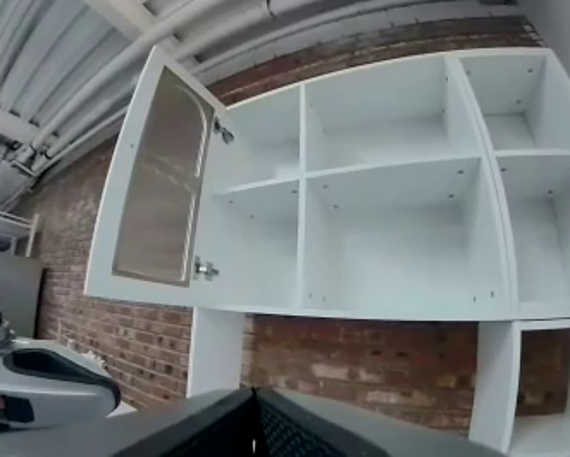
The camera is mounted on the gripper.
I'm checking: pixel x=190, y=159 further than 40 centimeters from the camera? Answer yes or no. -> Yes
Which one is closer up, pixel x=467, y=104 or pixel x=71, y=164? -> Pixel x=467, y=104
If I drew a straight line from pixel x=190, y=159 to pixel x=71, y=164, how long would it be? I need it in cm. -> Around 247.5 centimeters
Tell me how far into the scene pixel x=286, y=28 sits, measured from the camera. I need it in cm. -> Around 115.1 centimeters
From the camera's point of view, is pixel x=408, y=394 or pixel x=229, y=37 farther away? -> Pixel x=229, y=37
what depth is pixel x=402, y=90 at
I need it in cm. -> Around 73.5 centimeters
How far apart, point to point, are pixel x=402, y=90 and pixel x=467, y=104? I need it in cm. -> Around 24.4 centimeters
